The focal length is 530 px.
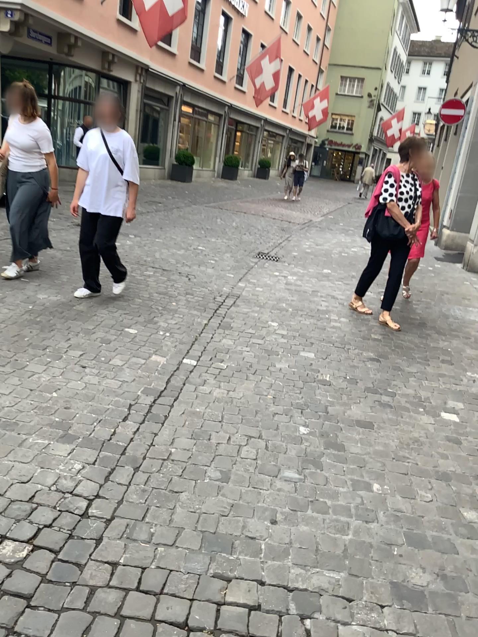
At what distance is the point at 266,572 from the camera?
176 cm

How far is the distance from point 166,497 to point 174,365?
139 centimetres

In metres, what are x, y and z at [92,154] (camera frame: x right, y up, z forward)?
(-1.16, 1.25, 4.18)

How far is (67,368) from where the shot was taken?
310 cm

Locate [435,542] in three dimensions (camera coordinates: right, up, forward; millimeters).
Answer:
(755, -883, 2018)

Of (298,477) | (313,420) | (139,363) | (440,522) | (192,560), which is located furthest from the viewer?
(139,363)

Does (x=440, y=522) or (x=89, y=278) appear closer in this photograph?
(x=440, y=522)

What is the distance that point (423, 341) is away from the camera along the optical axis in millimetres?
4648

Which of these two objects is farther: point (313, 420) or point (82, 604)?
point (313, 420)

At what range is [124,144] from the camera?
164 inches

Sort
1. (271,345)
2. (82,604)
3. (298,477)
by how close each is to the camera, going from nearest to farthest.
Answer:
(82,604) < (298,477) < (271,345)

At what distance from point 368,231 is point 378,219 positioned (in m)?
0.15

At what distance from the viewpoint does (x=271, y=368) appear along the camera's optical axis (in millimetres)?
3584

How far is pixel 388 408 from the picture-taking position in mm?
3162

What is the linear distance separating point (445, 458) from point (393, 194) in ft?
9.33

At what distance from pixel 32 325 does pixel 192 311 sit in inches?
55.1

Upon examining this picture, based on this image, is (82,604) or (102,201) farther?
(102,201)

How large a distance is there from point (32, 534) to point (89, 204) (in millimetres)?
2976

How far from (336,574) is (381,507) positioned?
18.8 inches

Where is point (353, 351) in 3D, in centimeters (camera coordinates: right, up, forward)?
(90, -31, 412)

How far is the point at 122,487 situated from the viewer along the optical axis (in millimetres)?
2117

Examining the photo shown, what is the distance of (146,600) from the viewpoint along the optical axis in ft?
5.25

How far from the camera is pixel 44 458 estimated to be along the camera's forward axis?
2225mm
